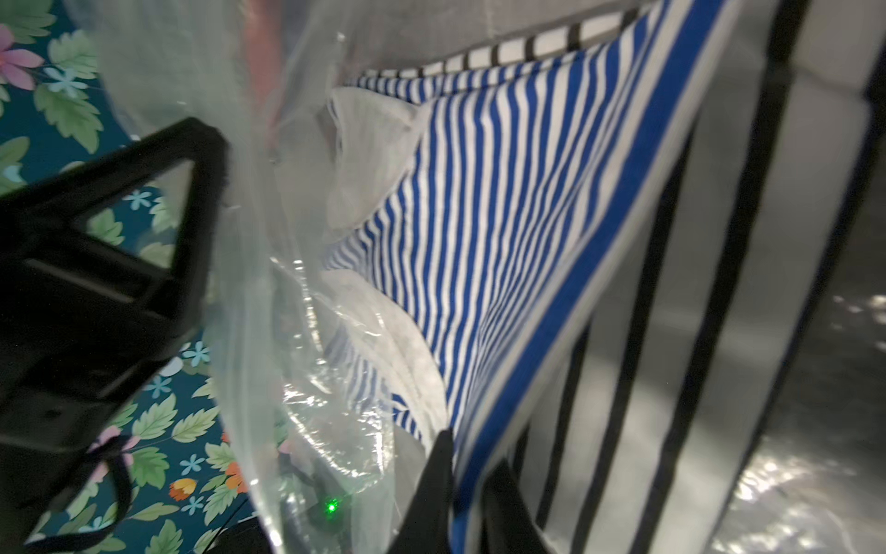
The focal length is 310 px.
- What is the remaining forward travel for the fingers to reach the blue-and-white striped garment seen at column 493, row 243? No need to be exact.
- 72 mm
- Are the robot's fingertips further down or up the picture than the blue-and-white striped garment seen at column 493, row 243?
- down
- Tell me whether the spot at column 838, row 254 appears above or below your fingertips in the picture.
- above
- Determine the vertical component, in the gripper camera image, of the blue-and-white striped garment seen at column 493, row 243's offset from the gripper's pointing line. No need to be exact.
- up: 35 mm
